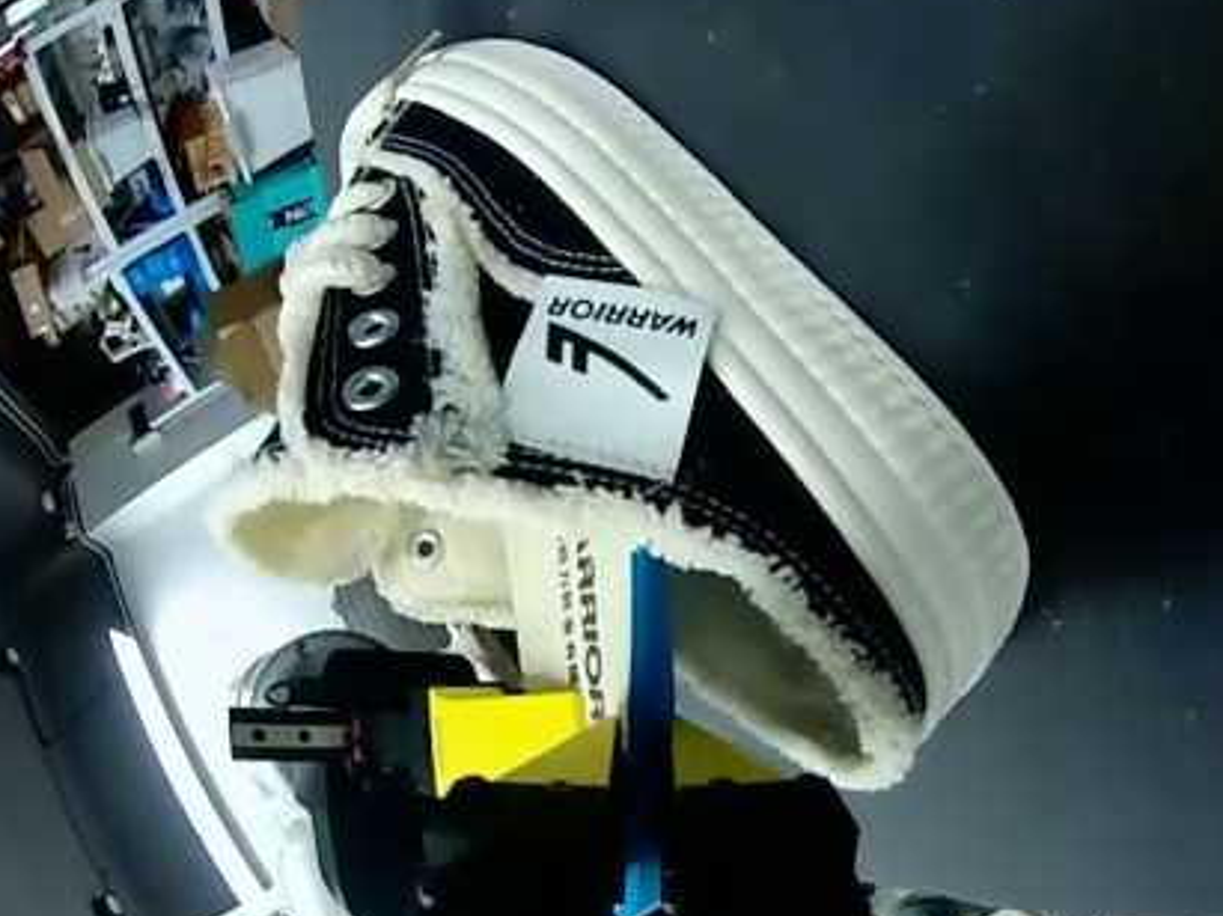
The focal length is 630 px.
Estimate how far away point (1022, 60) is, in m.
0.062
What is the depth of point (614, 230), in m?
0.122
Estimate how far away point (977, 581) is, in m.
0.100
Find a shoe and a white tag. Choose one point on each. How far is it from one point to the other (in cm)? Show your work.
Shoe: at (831, 521), depth ≈ 10.3 cm
White tag: at (605, 367), depth ≈ 11.0 cm
Difference in the image plane ≈ 4.7 cm
Depth difference = 11.0 − 10.3 = 0.7 cm
Distance = √(difference in the image plane² + depth difference²) = √(4.7² + 0.7²) = 4.8 cm
